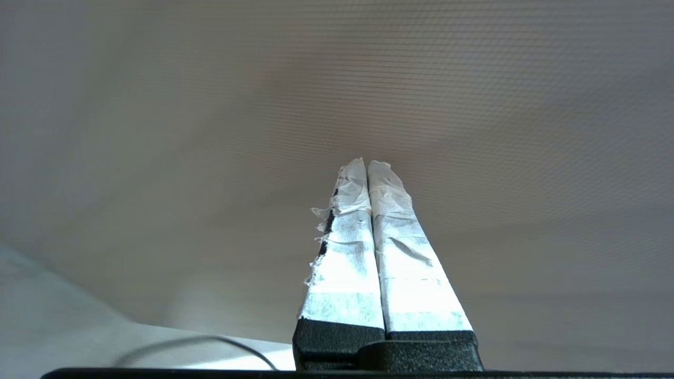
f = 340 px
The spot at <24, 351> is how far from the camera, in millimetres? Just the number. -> 567
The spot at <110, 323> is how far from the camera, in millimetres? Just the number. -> 662
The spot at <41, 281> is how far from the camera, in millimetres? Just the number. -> 600
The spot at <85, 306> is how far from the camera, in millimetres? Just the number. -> 639
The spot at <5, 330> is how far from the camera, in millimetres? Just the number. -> 556
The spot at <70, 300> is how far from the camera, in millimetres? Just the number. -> 624
